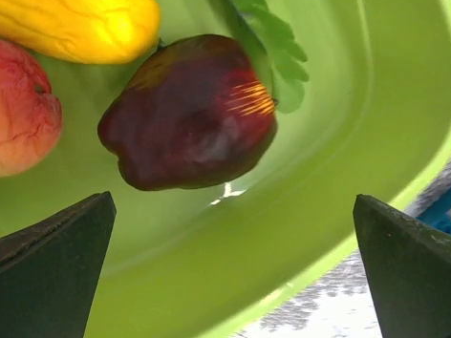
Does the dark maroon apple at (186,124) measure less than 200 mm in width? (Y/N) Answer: Y
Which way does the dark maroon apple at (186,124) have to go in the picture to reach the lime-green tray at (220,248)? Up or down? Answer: down
